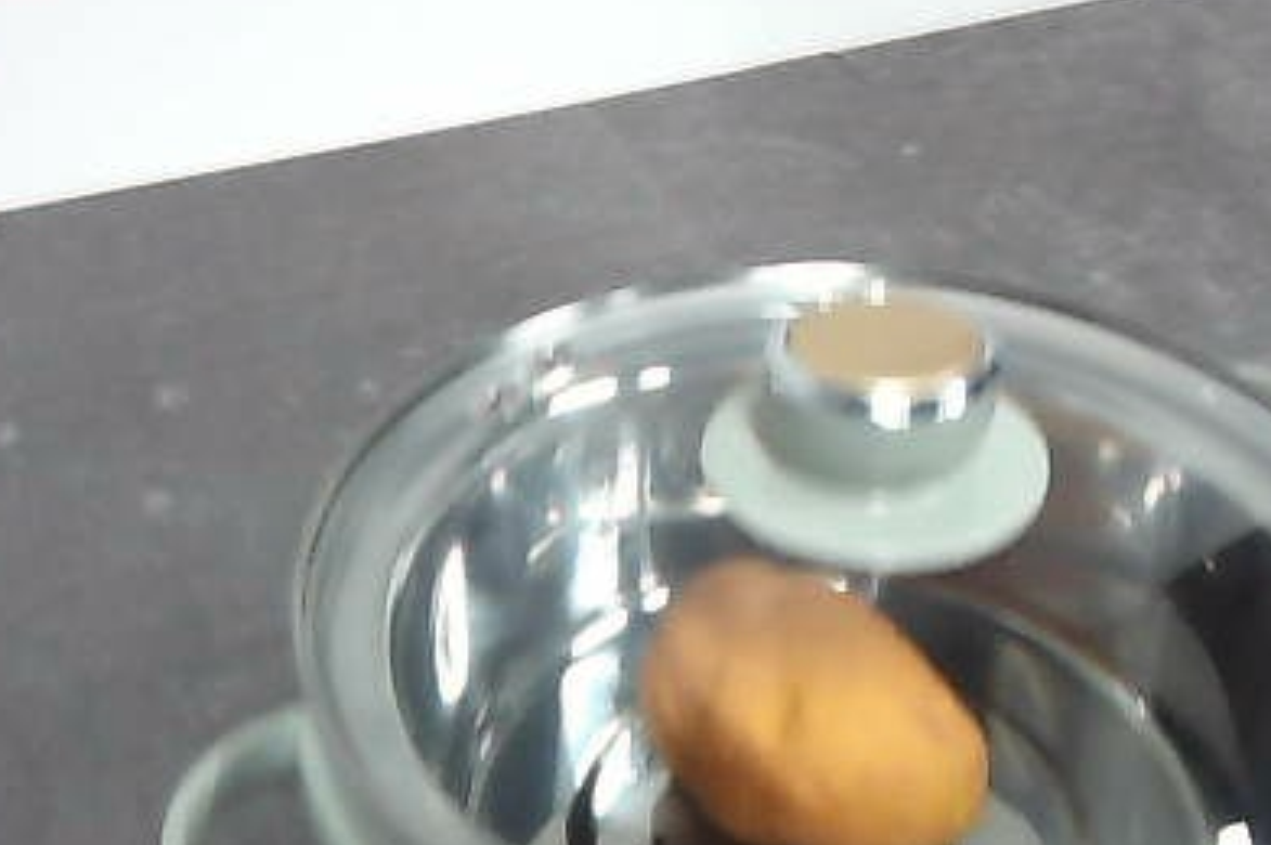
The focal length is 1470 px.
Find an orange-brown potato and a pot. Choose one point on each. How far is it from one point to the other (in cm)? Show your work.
Orange-brown potato: pixel (817, 713), depth ≈ 30.8 cm
Pot: pixel (1119, 768), depth ≈ 39.5 cm
Offset across the image ≈ 9.2 cm
Depth offset = 39.5 - 30.8 = 8.7 cm
Straight-line distance = sqrt(offset across the image^2 + depth offset^2) = sqrt(9.2^2 + 8.7^2) = 12.7 cm
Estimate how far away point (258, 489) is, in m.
0.59
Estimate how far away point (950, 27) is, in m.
0.88
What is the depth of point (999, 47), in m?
0.84
